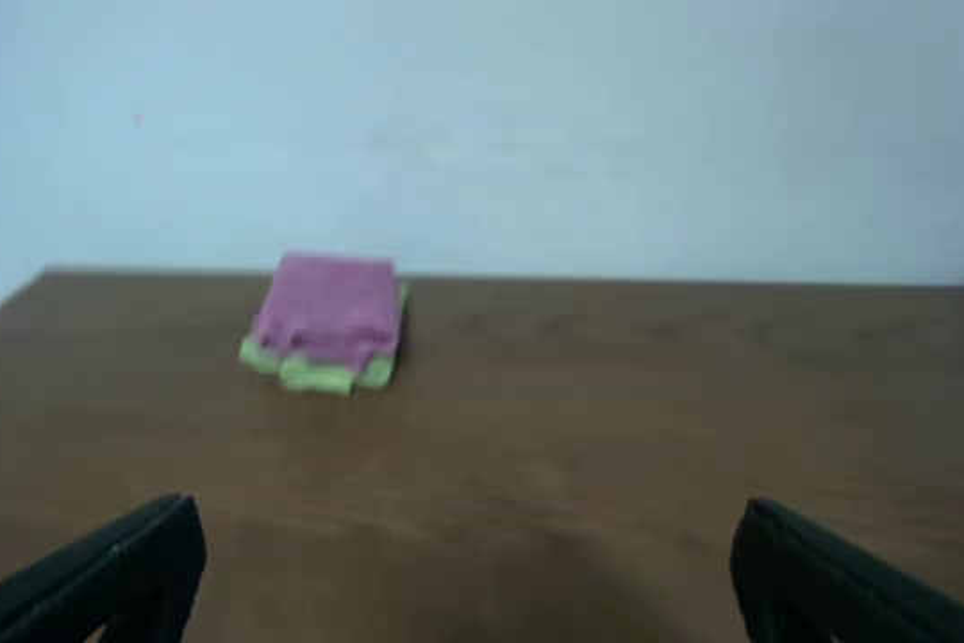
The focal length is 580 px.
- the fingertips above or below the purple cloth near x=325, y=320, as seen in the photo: below
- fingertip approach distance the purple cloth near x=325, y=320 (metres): 0.372
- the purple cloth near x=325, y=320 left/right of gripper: left
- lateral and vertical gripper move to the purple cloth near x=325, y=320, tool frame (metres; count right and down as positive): -0.118, 0.143
